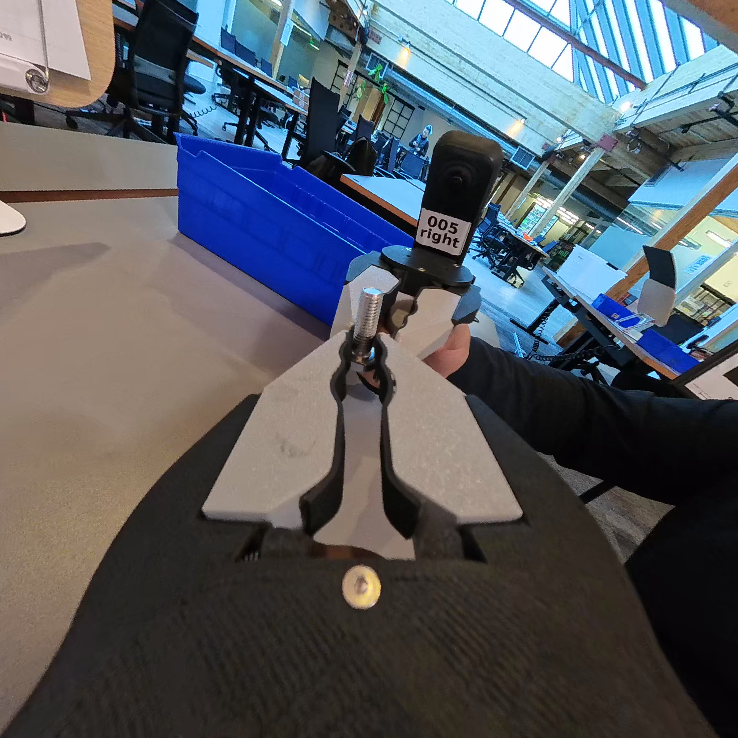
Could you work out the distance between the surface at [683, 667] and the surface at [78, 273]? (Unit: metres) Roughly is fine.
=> 0.6
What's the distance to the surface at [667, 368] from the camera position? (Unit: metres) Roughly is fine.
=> 1.7
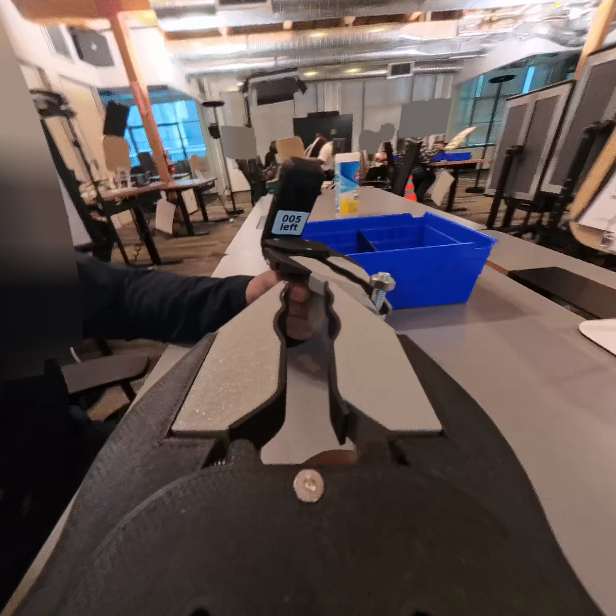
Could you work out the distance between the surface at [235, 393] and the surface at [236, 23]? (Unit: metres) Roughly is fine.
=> 5.3
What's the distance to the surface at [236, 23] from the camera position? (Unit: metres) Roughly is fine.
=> 3.5
